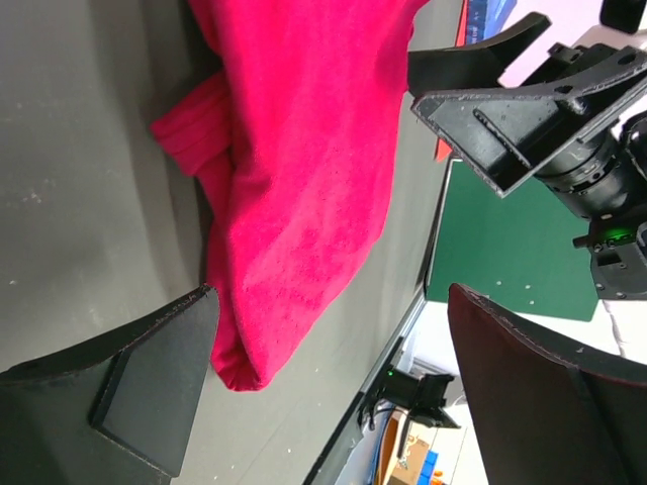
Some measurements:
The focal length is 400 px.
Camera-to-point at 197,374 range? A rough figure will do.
126 mm
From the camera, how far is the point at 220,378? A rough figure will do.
232 mm
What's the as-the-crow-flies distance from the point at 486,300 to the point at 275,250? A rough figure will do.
105 mm
